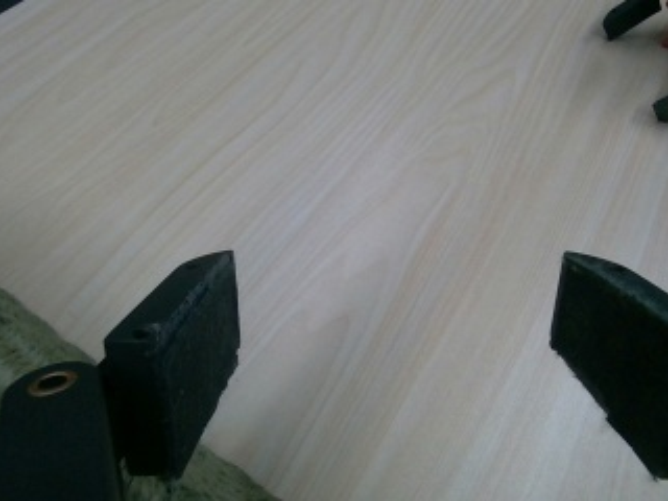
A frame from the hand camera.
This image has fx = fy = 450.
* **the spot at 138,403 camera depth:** 6.9 cm
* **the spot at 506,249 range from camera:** 26.6 cm
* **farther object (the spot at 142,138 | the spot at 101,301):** the spot at 142,138
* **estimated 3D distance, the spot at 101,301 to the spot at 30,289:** 4.1 cm
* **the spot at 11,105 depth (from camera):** 31.9 cm
